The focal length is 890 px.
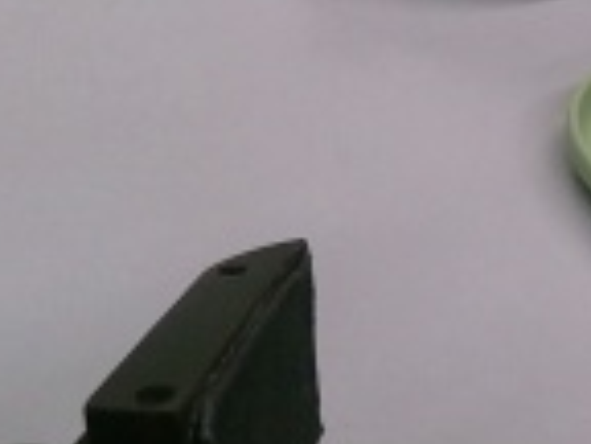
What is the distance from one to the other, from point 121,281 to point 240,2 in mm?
117

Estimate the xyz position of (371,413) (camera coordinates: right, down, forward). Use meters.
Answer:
(0.018, 0.044, 0.206)

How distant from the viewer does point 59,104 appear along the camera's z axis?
272 millimetres

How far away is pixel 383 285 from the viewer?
0.758ft

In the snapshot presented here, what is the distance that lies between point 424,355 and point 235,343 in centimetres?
13.9

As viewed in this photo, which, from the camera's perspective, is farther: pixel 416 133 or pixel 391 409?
pixel 416 133

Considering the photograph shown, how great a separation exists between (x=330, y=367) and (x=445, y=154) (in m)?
0.082

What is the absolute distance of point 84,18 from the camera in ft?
0.978

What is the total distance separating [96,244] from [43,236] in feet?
0.043

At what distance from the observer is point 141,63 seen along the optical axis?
28.5 cm

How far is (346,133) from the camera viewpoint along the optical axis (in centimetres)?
26.7

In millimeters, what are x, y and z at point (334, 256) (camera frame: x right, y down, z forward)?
(11, 9, 237)

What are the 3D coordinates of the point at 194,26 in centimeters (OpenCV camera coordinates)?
(-2.9, -6.0, 29.7)

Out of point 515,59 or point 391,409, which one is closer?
point 391,409

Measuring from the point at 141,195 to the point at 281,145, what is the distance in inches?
1.60

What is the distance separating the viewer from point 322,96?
27.7 centimetres

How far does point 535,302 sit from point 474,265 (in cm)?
2.0

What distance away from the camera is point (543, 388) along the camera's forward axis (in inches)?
8.27

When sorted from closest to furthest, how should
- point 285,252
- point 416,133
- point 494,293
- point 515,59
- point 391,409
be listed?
point 285,252 → point 391,409 → point 494,293 → point 416,133 → point 515,59

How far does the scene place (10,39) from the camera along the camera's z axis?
0.290m

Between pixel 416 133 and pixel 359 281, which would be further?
pixel 416 133

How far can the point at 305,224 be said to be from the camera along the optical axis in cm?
24.4

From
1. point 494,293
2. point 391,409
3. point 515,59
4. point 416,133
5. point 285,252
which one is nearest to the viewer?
point 285,252
